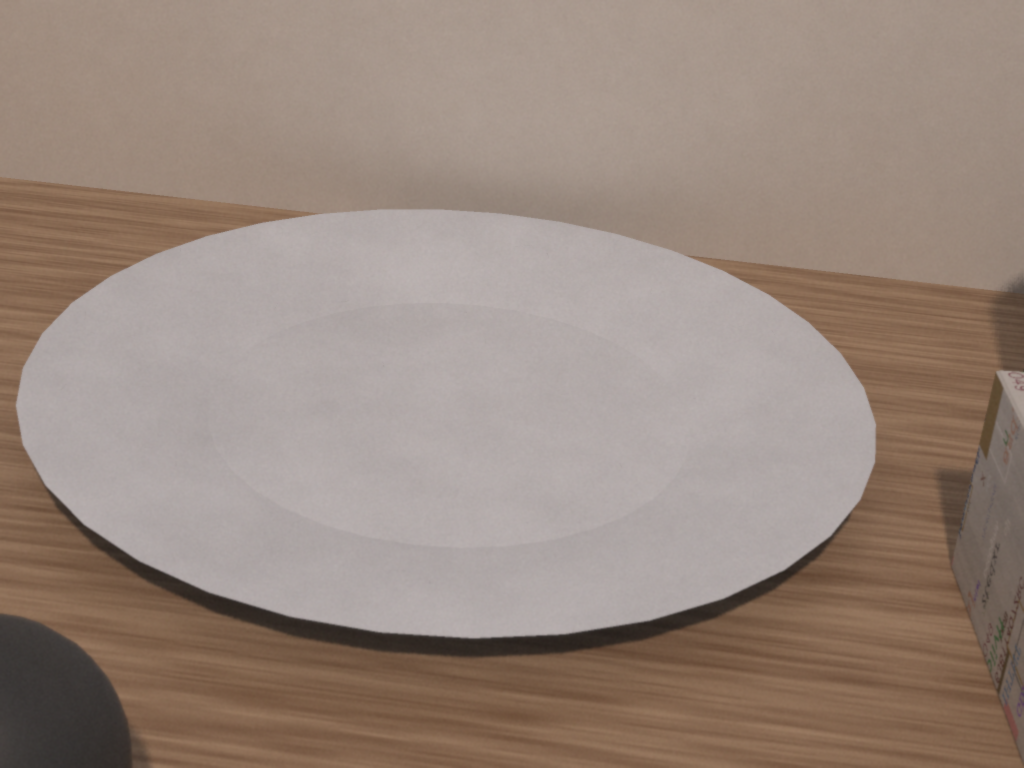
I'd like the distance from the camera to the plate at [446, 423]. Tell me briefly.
It's 20.4 inches away.
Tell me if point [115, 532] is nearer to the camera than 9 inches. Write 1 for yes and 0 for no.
0
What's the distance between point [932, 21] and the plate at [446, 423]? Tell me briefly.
It comes to 9.0 inches.
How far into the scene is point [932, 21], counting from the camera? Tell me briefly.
Somewhere near 23.3 inches.
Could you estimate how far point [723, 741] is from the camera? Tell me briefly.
Roughly 16.0 inches from the viewpoint.
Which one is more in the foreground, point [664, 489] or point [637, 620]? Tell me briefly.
Point [637, 620] is in front.
